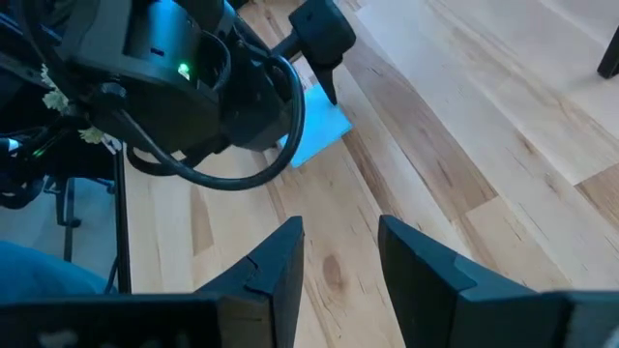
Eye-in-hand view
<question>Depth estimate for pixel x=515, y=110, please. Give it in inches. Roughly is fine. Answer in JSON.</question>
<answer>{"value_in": 10}</answer>
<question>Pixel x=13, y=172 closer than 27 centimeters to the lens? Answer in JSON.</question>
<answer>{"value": false}</answer>
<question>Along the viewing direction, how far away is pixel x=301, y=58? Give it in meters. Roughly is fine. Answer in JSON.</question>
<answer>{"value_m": 0.39}</answer>
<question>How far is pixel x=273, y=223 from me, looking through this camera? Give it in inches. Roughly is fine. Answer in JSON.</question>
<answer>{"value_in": 13}</answer>
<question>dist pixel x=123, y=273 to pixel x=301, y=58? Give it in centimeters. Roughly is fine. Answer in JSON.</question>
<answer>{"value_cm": 35}</answer>
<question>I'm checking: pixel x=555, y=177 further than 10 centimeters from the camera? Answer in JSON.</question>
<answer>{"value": true}</answer>
